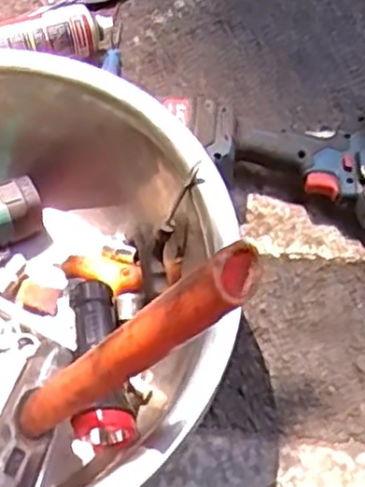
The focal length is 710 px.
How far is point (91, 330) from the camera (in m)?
0.535
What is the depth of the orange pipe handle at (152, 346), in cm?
41.5
